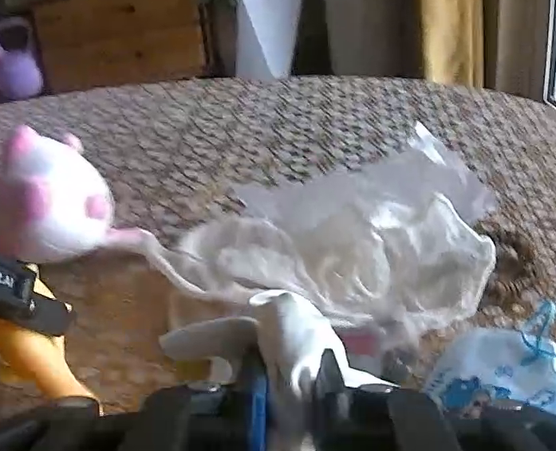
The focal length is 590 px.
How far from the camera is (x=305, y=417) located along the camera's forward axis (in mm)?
118

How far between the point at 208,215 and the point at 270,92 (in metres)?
0.273

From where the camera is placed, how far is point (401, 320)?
1.078 ft

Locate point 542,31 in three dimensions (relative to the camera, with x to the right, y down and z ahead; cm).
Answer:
(73.8, -54.3, 148.4)

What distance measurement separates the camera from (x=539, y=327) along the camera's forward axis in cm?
33.6

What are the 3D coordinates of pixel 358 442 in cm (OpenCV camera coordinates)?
(1.3, 3.7, 9.5)

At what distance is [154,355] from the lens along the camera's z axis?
1.154ft

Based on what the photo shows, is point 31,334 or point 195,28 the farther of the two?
point 195,28

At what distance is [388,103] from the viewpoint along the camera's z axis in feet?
2.122

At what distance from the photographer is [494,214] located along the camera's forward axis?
44.7 cm

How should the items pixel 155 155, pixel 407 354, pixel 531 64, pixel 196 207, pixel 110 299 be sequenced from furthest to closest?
pixel 531 64
pixel 155 155
pixel 196 207
pixel 110 299
pixel 407 354

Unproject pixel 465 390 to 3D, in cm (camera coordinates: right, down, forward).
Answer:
(9.4, 8.4, 28.2)

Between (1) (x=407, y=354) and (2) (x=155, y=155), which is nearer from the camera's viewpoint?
(1) (x=407, y=354)

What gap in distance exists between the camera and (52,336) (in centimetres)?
27.1

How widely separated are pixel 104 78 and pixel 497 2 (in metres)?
1.200

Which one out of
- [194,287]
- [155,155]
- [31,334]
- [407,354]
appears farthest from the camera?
[155,155]

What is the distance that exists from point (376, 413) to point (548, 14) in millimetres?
1648

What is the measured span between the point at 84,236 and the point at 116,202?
11.5 centimetres

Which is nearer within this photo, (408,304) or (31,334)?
(31,334)

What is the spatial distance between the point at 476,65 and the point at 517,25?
0.175 meters

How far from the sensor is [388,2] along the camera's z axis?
1.694 metres

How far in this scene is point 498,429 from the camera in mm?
80

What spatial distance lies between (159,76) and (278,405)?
5.898 ft
